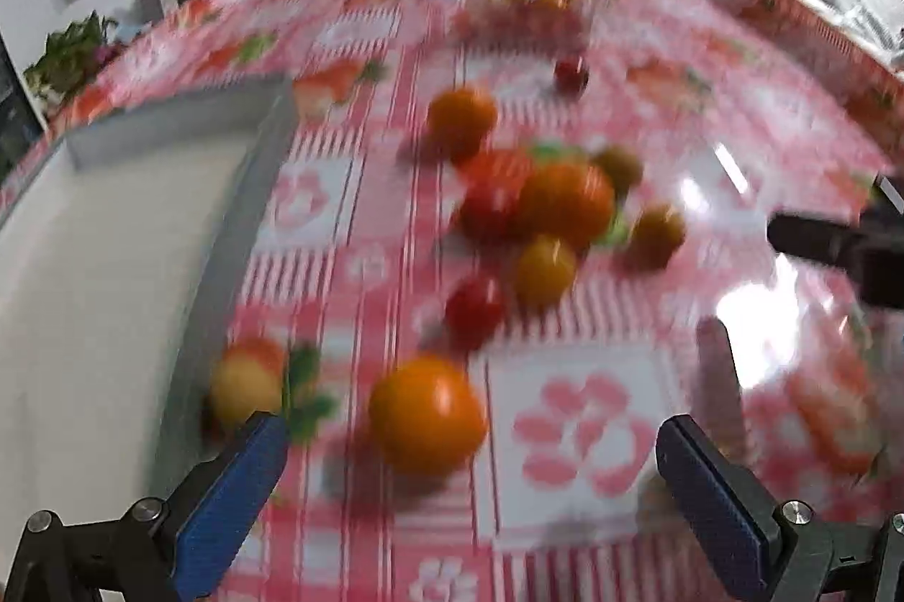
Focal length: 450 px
[request] If this picture were rotated 180 degrees, would the large orange located at (428, 415) end up to the right or left of the small yellowish fruit located at (245, 382)?
[reply] Left
[request] Suppose the frame gets spun around a half turn. Would the small yellowish fruit located at (245, 382) then be to the left or right of the large orange located at (428, 415)?
[reply] Right
[request] Does the large orange located at (428, 415) miss out on being the less distant of it and the single red tomato located at (569, 73) from the lens?
[reply] No
[request] Would a line sliding down from the top of the photo reach the large orange located at (428, 415) before the single red tomato located at (569, 73)?
[reply] No
